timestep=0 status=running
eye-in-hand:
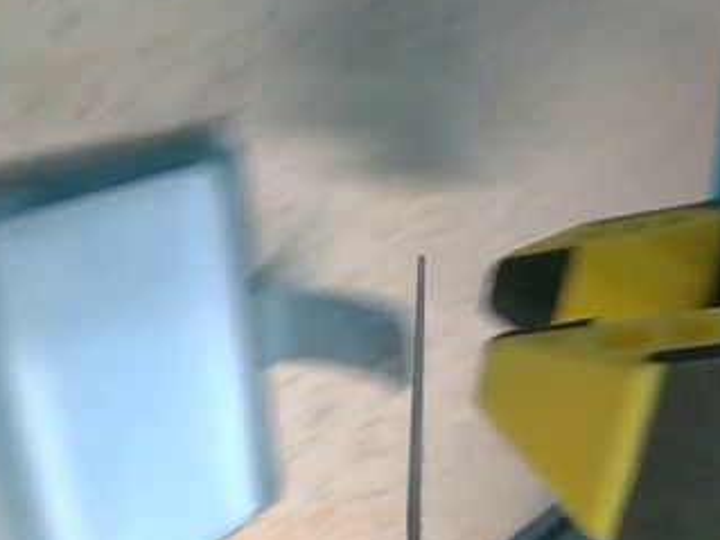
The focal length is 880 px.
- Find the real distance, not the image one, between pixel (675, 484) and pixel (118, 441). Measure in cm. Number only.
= 11.9
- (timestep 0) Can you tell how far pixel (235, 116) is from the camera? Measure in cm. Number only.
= 22.7
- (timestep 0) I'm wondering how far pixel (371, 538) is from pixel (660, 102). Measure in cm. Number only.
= 28.8
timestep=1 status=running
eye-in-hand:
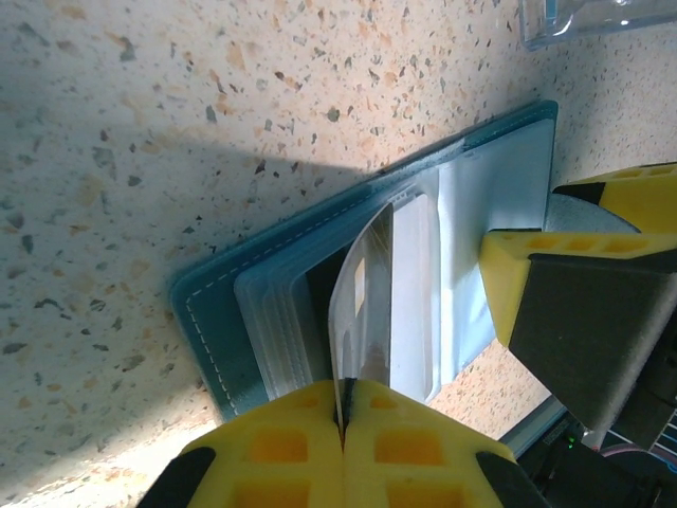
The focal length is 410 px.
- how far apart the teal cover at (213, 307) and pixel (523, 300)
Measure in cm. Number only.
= 9.4
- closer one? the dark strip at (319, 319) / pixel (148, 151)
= pixel (148, 151)
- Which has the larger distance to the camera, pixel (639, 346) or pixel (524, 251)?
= pixel (524, 251)
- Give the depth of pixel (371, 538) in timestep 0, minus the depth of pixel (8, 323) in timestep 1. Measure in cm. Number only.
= 23.7
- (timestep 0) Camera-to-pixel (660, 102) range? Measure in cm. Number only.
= 46.6
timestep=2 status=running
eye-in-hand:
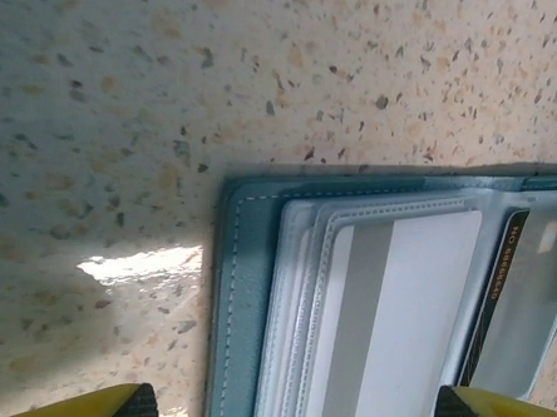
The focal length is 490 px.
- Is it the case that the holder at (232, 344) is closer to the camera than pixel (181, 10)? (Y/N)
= N
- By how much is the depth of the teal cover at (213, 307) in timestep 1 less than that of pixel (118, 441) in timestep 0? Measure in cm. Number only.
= 10.4
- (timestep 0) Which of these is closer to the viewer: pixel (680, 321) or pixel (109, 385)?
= pixel (680, 321)
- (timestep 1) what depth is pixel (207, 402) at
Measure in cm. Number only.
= 10.1
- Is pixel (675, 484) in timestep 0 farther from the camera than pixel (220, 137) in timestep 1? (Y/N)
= Y
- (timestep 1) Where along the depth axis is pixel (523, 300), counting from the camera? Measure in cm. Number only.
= 12.9
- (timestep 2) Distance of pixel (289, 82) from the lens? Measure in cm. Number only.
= 10.4
